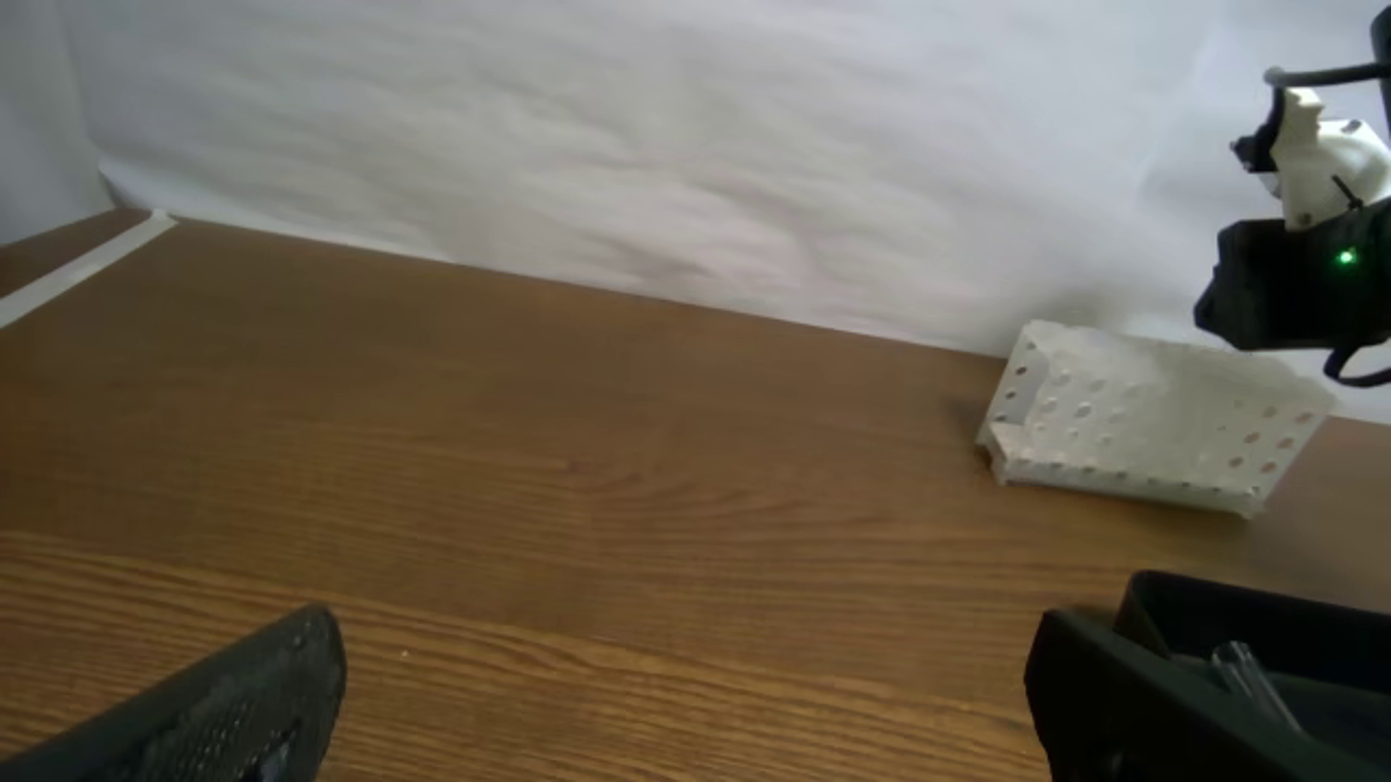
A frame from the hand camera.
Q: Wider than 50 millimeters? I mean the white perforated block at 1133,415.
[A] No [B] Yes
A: [B]
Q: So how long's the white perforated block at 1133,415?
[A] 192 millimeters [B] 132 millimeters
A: [A]
